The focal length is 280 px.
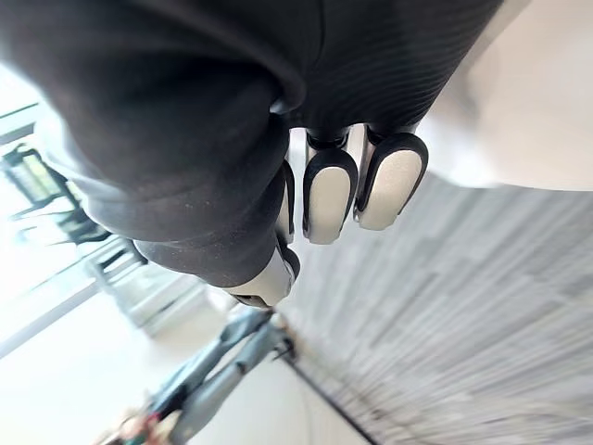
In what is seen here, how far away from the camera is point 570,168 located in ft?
0.58

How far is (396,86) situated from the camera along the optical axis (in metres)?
0.07

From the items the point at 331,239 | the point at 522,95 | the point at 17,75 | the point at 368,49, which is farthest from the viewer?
the point at 522,95

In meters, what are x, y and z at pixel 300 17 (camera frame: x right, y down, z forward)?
(0.002, -0.041, 0.053)

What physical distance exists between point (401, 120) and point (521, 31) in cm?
11.6

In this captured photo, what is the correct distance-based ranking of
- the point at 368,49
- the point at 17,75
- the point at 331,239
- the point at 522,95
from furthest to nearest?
the point at 522,95
the point at 331,239
the point at 368,49
the point at 17,75

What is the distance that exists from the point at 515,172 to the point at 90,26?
0.25 metres

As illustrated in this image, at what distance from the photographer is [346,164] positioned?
0.285ft

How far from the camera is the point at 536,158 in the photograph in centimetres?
18.3

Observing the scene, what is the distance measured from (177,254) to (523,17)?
189 millimetres

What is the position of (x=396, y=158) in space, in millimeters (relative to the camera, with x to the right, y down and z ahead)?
(33, -23, 87)

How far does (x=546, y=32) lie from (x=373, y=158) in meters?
0.13

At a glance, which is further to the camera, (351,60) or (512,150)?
(512,150)

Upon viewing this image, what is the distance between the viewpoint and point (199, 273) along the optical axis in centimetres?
9.0

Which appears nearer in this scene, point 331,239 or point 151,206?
point 151,206

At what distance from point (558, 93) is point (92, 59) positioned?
0.693 ft

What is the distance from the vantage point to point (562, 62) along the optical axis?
0.447ft

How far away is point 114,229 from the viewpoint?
0.211 ft

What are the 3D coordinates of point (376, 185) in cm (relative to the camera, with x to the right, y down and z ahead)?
(2.9, -1.6, 9.3)

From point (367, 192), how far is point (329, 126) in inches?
1.01

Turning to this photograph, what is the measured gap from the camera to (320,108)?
81mm

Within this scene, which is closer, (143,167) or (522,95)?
(143,167)

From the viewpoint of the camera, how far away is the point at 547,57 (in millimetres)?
138
